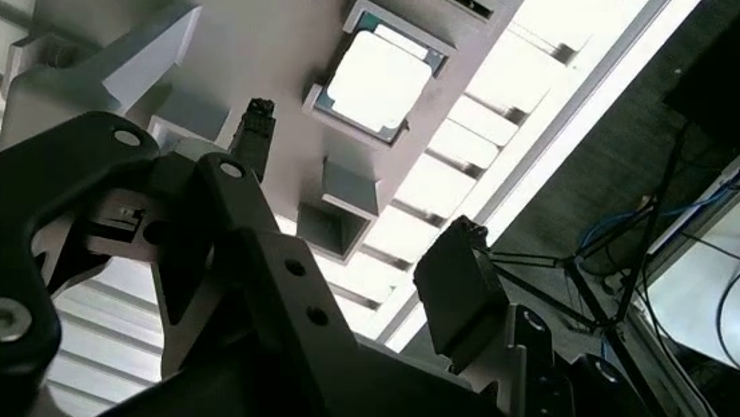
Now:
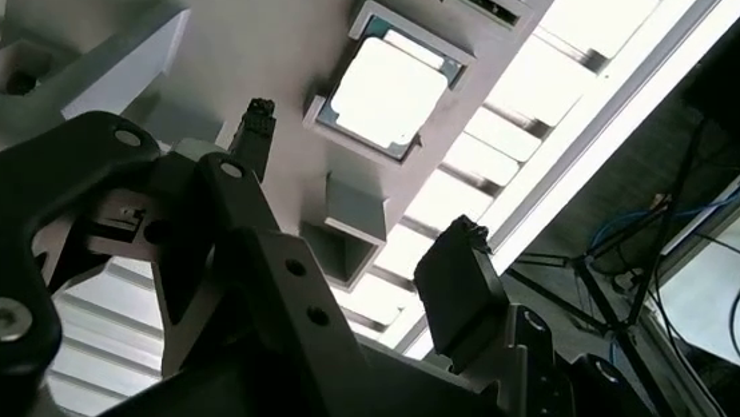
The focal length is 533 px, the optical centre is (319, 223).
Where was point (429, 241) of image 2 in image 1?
[420, 224]
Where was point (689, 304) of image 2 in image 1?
[677, 302]
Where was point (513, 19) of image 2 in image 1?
[488, 14]
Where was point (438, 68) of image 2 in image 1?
[423, 59]
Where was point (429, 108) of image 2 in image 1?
[415, 96]
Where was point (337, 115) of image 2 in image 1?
[333, 102]
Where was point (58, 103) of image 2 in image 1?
[99, 76]
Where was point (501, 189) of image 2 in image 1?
[483, 171]
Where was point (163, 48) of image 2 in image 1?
[177, 41]
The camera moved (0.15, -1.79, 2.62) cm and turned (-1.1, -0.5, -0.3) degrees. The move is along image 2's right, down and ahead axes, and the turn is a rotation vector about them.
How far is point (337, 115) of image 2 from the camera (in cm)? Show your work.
In image 1: (333, 102)
Lens distortion: small
With the camera's turn undone = (333, 102) rotated by (1.1, 0.5, 0.3) degrees = (338, 91)
Shift in y = 91 - 115 = -24 px
Pixels from centre = 91 - 223 = -132 px
Depth = (focal length * move down - pixels from centre * move ahead) / shift = (533 * (-1.79) - (-132) * 2.62) / (-24) = (-954.07 - (-345.84)) / (-24) = -608.23 / (-24) = 25.3 cm
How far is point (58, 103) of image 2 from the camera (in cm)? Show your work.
In image 1: (99, 76)
Lens distortion: small
With the camera's turn undone = (99, 76) rotated by (1.1, 0.5, 0.3) degrees = (104, 64)
Shift in x = 104 - 58 = 46 px
Pixels from centre = 104 - 319 = -215 px
Depth = (focal length * move right - pixels from centre * move ahead) / shift = (533 * 0.15 - (-215) * 2.62) / 46 = (79.95 - (-563.3)) / 46 = 643.25 / 46 = 14.0 cm
